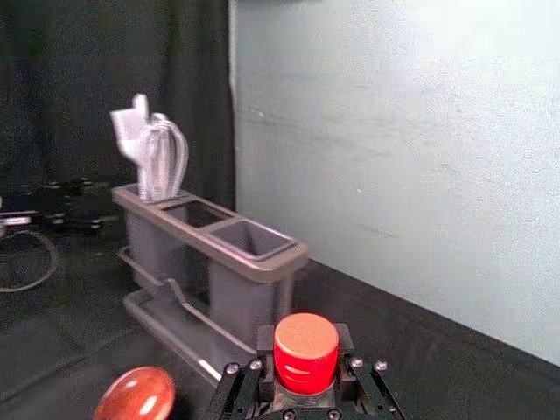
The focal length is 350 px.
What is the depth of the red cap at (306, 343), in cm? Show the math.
True span ≈ 3.0 cm
Edges: (303, 394), (308, 313)
Span in the image = sqrt((308 - 303)^2 + (394 - 313)^2) = 81 px
Distance from the camera = focal length * true span / span in the image = 350 * 3.0 / 81 = 13.0 cm
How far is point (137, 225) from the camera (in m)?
0.380
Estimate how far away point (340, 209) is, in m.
0.884
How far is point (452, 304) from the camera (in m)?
0.770
